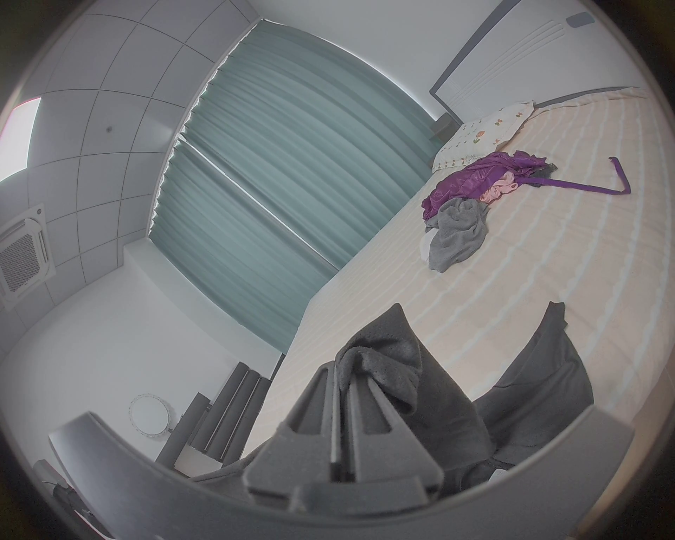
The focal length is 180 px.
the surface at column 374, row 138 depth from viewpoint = 135 centimeters
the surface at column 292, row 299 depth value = 211 centimeters
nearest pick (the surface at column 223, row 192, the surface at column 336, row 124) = The surface at column 336, row 124
